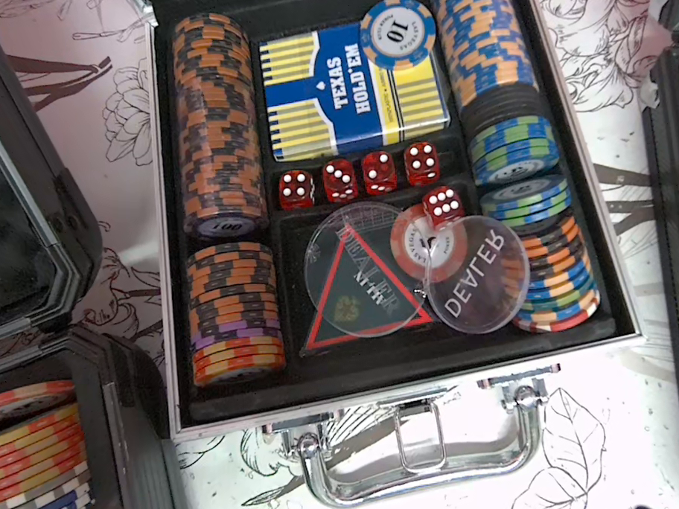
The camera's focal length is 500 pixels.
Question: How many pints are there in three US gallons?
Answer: There are 24 US pints in three US gallons.

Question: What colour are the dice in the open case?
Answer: Red with white dots

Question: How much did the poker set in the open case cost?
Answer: I can't tell what the poker set cost from the photo.

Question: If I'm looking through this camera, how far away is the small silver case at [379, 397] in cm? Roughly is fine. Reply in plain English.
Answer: The small silver case at [379, 397] sits about 21 centimeters away.

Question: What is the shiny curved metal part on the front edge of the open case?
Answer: It is the carrying handle of the case.

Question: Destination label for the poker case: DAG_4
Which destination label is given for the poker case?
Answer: The destination label for the poker case is DAG_4.

